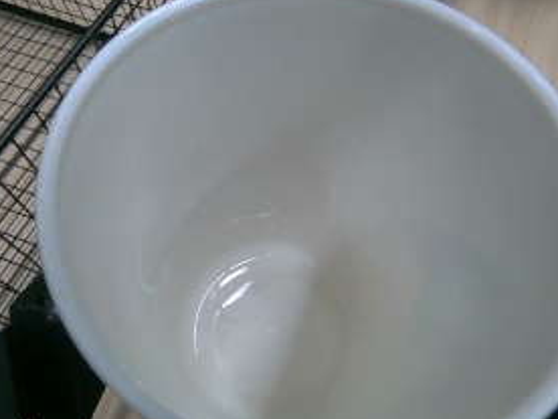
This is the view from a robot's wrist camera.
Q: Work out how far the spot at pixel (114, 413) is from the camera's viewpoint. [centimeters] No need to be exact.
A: The camera is 19cm from the spot at pixel (114, 413).
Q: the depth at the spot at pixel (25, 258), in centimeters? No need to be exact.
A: Somewhere near 22cm.
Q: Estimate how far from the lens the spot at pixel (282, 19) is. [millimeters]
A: 65mm or so.
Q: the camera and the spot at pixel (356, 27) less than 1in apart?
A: no
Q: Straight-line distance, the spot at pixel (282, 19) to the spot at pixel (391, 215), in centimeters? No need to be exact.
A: Close to 5cm.
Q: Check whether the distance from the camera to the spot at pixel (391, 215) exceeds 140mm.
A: no
